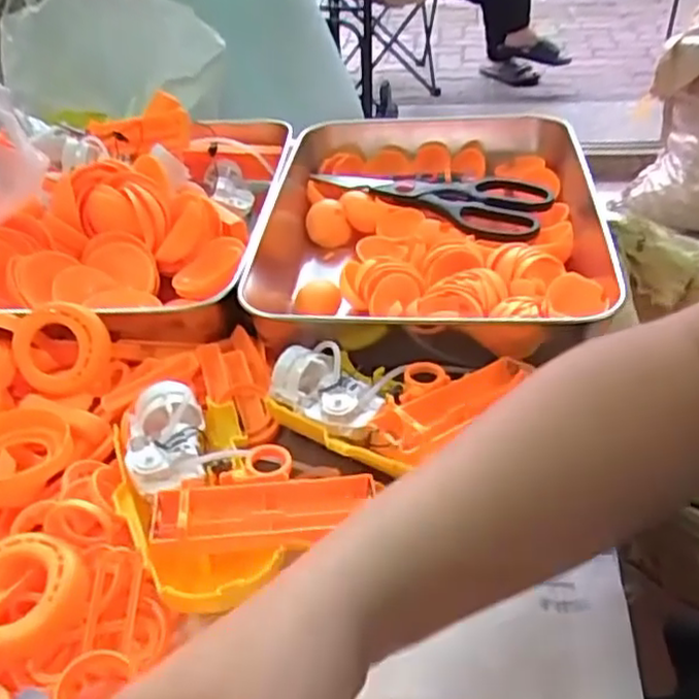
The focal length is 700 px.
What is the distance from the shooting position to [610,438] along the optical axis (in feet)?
0.896

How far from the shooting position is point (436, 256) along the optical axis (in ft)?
1.631

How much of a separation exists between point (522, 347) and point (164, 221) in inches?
11.26

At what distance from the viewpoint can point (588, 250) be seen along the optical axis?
20.21 inches

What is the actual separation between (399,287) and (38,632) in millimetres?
299

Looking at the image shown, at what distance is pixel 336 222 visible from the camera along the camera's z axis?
573 millimetres

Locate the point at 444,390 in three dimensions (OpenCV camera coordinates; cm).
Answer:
(5.5, 2.3, 40.0)

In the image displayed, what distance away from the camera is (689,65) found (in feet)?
5.832

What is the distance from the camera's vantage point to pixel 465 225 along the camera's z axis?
547 mm

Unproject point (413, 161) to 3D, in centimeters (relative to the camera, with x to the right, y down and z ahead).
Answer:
(5.9, -17.3, 64.1)

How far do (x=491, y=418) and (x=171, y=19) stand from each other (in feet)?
3.738

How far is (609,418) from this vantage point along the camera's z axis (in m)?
0.274

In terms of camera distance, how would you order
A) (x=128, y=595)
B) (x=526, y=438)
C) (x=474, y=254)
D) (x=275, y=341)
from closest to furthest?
(x=526, y=438)
(x=128, y=595)
(x=275, y=341)
(x=474, y=254)

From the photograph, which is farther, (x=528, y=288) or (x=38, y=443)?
(x=528, y=288)

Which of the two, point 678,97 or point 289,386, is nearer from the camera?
point 289,386

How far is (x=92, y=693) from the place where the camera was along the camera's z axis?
30.1 centimetres

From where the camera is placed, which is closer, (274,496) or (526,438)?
(526,438)

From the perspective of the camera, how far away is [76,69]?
1093 mm

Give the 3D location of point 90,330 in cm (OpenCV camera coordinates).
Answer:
(-16.0, -1.2, 43.0)

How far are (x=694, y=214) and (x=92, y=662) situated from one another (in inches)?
75.16

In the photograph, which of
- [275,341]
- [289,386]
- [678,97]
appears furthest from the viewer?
[678,97]

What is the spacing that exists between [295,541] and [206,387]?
14.6 centimetres

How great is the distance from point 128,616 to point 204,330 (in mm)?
195
